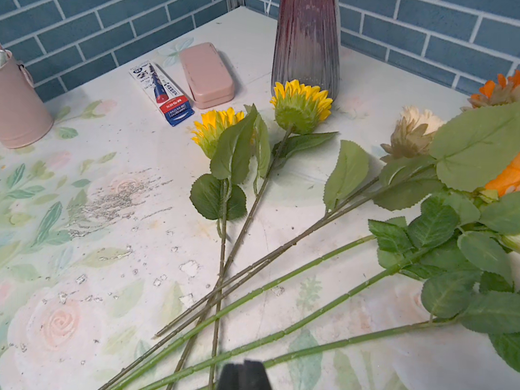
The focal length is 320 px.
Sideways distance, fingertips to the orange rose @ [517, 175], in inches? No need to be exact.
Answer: Right: 11 in
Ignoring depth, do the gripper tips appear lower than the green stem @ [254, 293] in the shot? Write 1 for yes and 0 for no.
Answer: 1
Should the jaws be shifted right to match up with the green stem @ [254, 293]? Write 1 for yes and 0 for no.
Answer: 1
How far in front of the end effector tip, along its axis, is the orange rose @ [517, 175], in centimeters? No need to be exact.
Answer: Around 23 cm
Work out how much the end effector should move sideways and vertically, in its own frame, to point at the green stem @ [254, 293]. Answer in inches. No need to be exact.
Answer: Right: 1 in, down: 5 in
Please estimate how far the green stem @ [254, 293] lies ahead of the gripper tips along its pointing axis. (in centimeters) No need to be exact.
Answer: Around 18 cm
